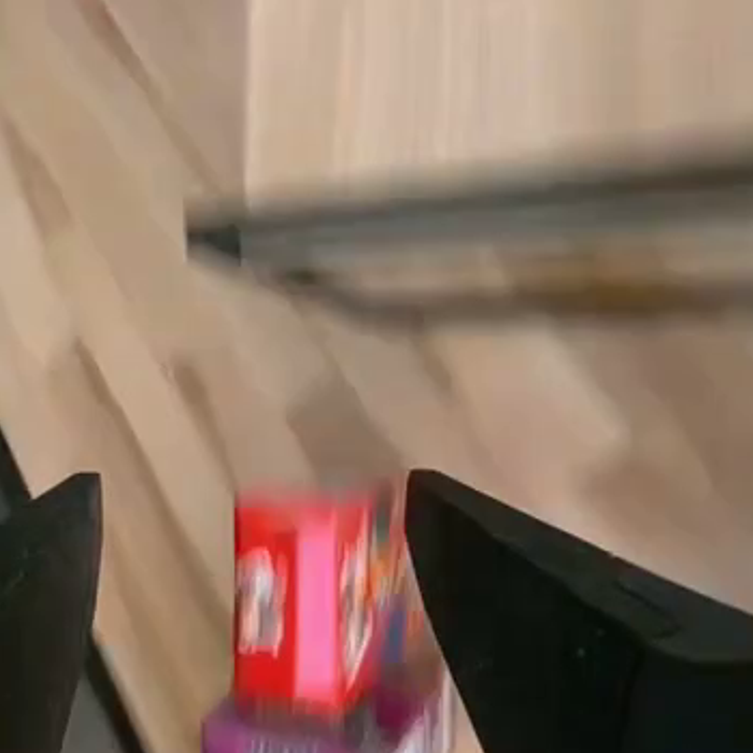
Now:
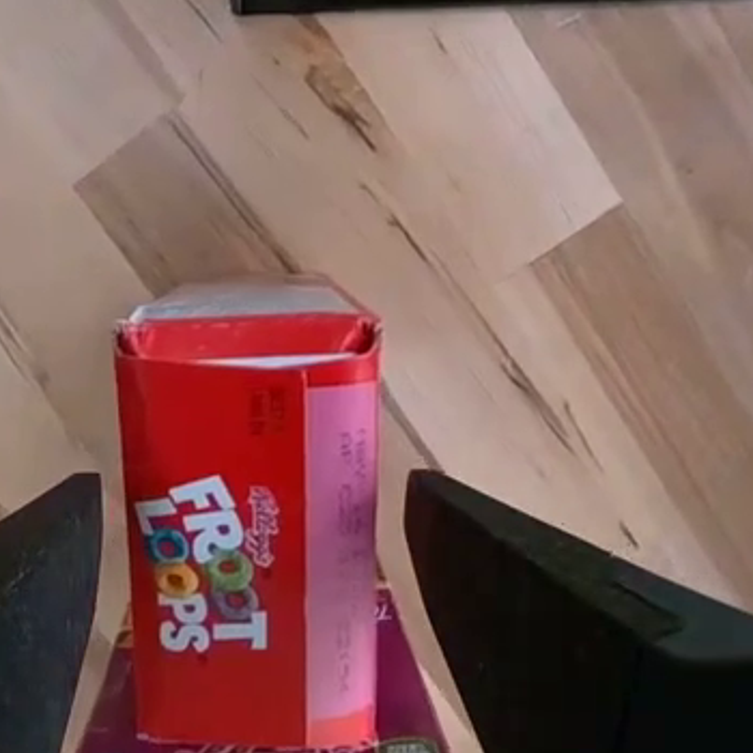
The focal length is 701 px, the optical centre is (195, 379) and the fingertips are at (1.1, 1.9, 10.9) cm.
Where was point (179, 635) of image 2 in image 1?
[259, 636]
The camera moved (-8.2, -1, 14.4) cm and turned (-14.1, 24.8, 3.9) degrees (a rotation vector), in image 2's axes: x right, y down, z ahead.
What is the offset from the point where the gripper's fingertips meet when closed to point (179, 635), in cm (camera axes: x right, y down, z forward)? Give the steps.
Same point in image 1: (259, 636)
Lens distortion: small
Corrected for the turn = (259, 636) rotated by (14.1, -24.8, -3.9) degrees = (-38, 464)
Disparity in x = -38 - 179 = -217 px
Pixels from centre = -38 - 195 = -233 px
Depth = (focal length * move right - pixels from centre * move ahead) / disparity = (701 * (-8.2) - (-233) * 14.4) / (-217) = (-5748.2 - (-3355.2)) / (-217) = -2393 / (-217) = 11.0 cm
Right of the camera = (x - centre x) * depth / focal length = (179 - 195) * 11.0 / 701 = -0.3 cm
Down from the camera = (y - centre y) * depth / focal length = (635 - 379) * 11.0 / 701 = 4.0 cm
From the fingertips = (right, down, depth) - fingertips = (-0.3, 4.0, 11.0) - (1.1, 1.9, 10.9) = (-1.4, 2.1, 0.1) cm
Would the fingertips close on that exact spot? no
